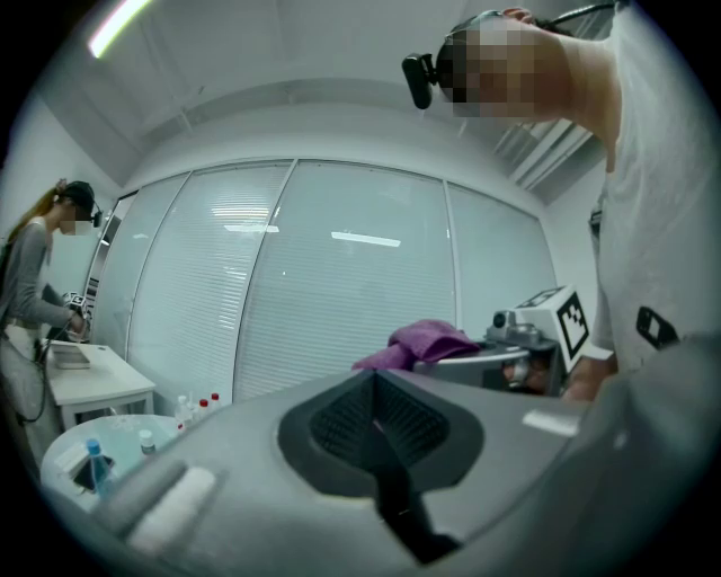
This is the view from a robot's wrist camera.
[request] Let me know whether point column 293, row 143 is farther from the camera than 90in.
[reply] nope
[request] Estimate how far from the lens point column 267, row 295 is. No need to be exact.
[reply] 81cm
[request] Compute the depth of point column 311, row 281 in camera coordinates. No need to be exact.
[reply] 85cm
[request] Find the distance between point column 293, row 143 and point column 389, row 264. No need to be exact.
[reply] 131cm
